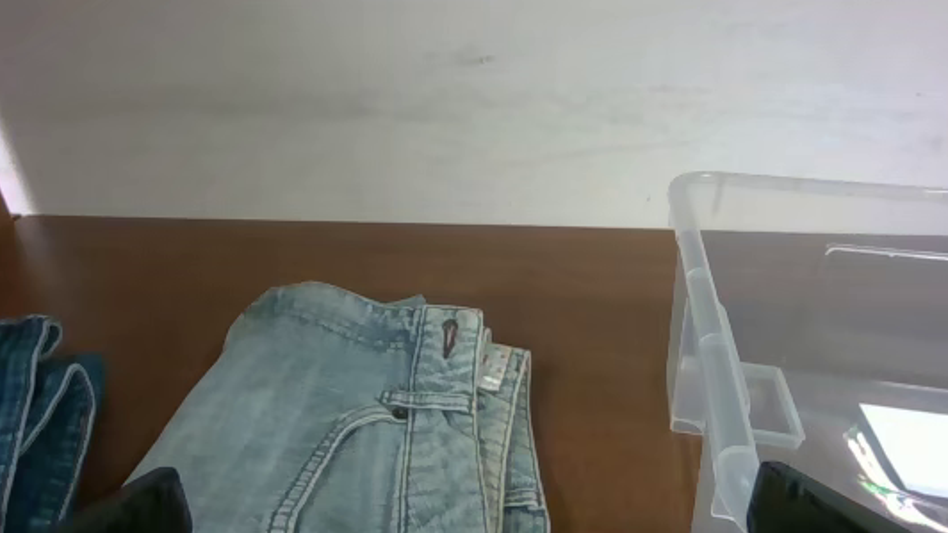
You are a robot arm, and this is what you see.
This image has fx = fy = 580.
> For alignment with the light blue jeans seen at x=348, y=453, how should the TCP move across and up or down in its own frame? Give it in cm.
6.4 centimeters to the left, 13.1 centimeters down
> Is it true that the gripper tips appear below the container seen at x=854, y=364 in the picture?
yes
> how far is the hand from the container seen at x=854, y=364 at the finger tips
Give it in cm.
40.0 centimeters
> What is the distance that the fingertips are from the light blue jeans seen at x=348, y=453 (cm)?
21.5 centimeters
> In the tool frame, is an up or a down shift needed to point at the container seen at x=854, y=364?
down
